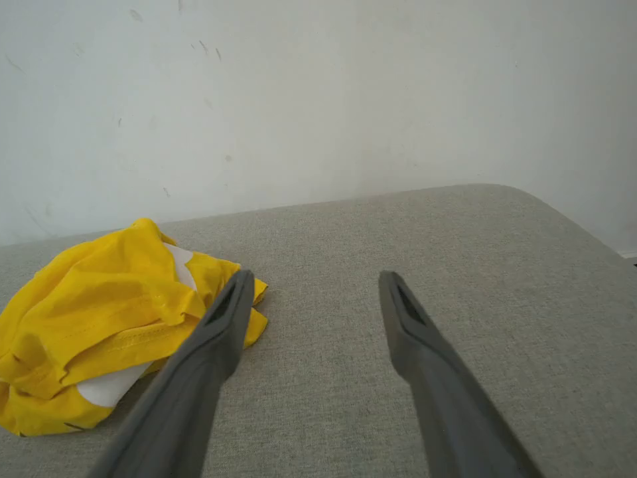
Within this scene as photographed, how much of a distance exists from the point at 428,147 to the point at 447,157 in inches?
1.61

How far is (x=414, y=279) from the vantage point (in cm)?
29.3

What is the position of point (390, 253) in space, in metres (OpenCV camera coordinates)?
(0.072, 0.015, 0.329)

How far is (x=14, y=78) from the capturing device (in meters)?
0.46

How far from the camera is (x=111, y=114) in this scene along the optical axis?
1.612 feet

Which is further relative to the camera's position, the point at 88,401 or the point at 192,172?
the point at 192,172

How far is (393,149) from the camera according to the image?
545 millimetres

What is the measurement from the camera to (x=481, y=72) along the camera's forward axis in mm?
479

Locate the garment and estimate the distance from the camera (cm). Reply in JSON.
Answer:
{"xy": [107, 324], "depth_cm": 18.0}

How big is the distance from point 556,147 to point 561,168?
0.05 metres

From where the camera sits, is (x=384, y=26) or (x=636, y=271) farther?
(x=384, y=26)

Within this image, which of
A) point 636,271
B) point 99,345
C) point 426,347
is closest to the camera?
point 426,347

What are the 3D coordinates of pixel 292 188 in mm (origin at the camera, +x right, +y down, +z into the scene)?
(-47, -88, 578)

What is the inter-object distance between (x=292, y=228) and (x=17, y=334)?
0.27 metres

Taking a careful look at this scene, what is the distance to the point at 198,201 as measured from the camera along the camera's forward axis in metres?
0.58

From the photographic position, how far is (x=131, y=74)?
18.17 inches

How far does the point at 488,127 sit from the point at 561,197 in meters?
0.22

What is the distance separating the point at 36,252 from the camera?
421 mm
